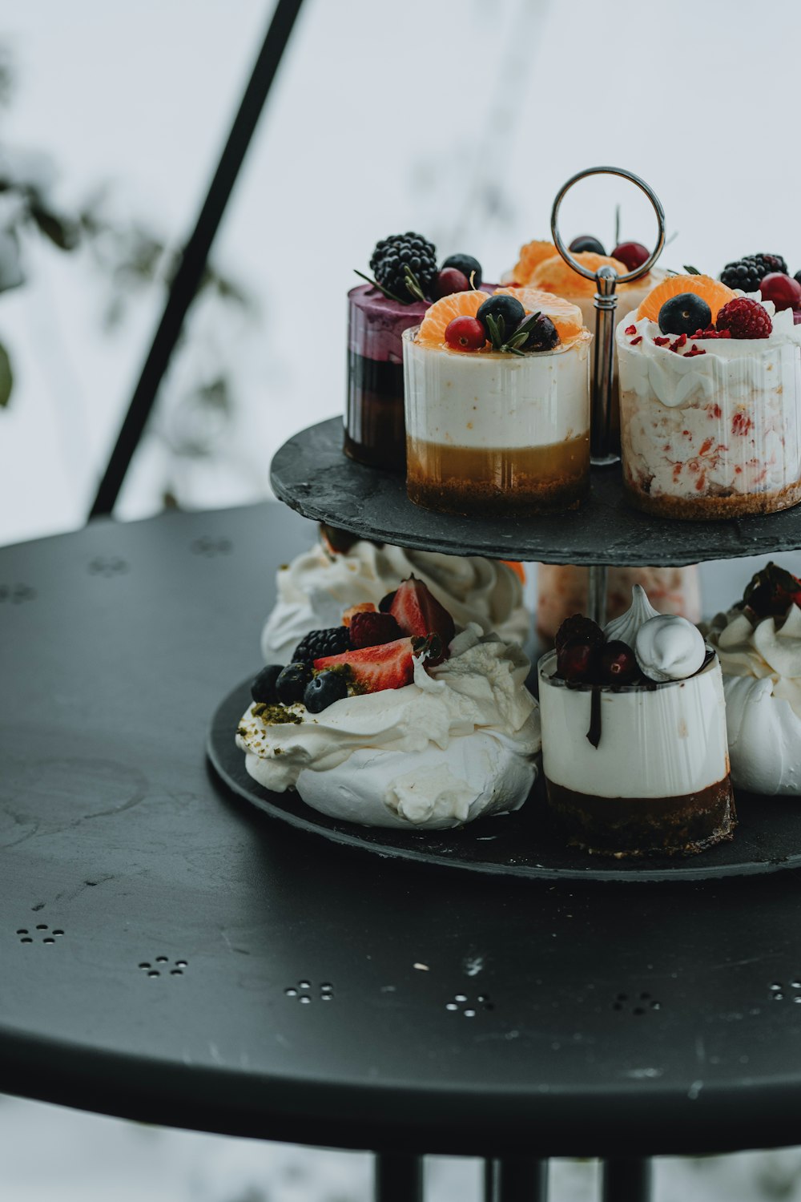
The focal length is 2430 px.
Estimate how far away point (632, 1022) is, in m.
0.74
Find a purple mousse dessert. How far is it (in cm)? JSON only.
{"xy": [384, 339], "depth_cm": 86.6}
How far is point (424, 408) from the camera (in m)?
0.81
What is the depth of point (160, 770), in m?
0.91
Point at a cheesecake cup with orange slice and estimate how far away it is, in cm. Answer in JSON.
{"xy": [497, 403], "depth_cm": 79.3}
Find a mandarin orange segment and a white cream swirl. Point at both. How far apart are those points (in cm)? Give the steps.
Mandarin orange segment: pixel (570, 278), depth ≈ 88.9 cm
White cream swirl: pixel (412, 744), depth ≈ 83.1 cm
Offset in the image plane ≈ 17.7 cm
Depth offset = 88.9 - 83.1 = 5.8 cm
Straight-line distance = sqrt(offset in the image plane^2 + depth offset^2) = sqrt(17.7^2 + 5.8^2) = 18.6 cm
